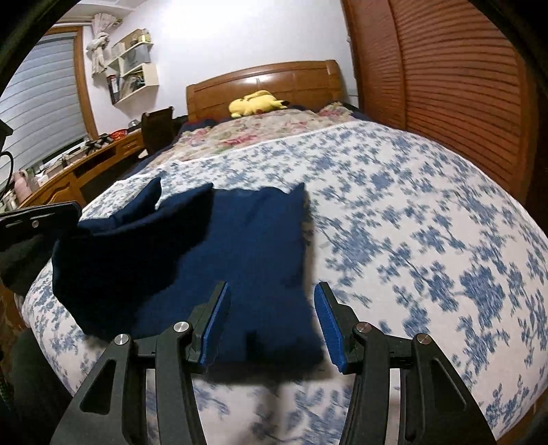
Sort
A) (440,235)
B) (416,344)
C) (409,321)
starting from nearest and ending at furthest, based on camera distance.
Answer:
(416,344)
(409,321)
(440,235)

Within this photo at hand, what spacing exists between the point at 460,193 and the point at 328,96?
172.3 centimetres

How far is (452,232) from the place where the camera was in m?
0.243

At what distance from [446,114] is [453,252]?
20.91 inches

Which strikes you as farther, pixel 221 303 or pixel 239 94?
pixel 239 94

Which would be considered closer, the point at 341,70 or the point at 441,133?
the point at 441,133

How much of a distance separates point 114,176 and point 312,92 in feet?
6.069

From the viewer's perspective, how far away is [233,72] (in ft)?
4.913

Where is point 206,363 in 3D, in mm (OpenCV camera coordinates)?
(-25, 44, 63)

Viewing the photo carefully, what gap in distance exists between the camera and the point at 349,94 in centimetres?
161.8

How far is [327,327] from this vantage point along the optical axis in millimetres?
87

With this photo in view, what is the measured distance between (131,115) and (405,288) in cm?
255.4

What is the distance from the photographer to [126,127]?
1.698 meters

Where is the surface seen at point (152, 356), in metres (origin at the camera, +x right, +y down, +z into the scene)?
(-0.046, 0.044, 0.061)

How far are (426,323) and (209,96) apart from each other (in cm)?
207.2

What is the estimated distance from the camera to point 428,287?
0.192m

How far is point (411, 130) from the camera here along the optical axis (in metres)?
0.673

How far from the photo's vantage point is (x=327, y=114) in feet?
4.681

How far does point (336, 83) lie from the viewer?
60.76 inches

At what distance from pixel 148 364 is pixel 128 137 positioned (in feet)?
7.098

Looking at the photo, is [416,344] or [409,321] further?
[409,321]

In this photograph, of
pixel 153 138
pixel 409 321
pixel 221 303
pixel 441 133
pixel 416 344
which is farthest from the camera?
pixel 153 138

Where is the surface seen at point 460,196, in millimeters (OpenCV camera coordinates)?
(354, -75, 305)
